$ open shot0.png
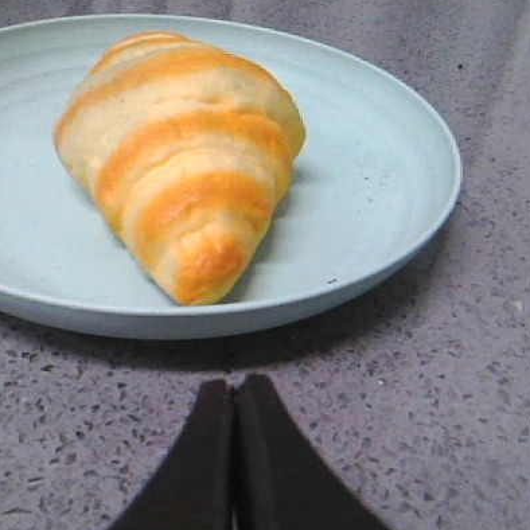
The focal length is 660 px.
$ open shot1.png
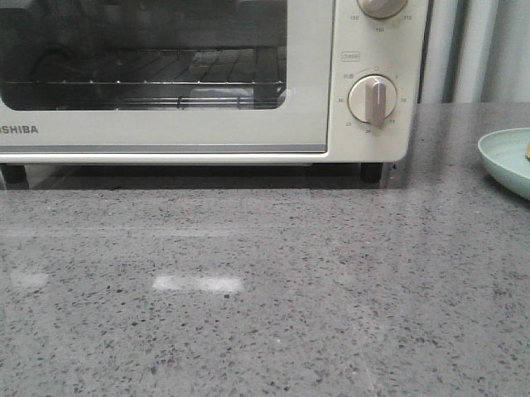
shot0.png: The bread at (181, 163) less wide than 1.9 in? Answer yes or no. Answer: no
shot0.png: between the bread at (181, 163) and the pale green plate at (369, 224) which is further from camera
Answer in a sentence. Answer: Depth comparison of the bread at (181, 163) and the pale green plate at (369, 224): the farther is the pale green plate.
